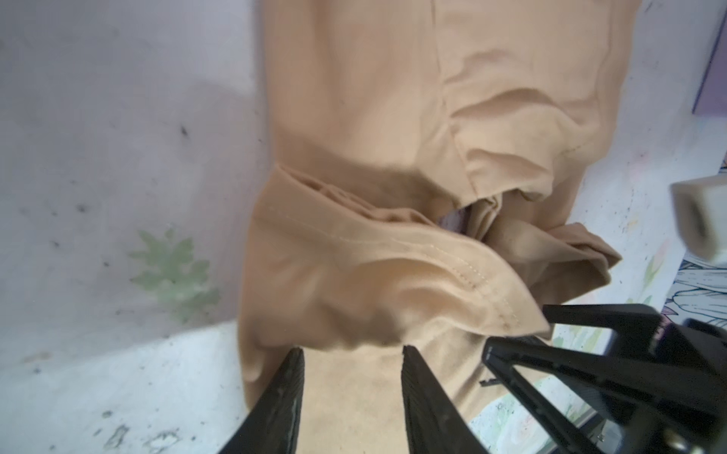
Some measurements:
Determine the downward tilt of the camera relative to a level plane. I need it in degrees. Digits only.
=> 56
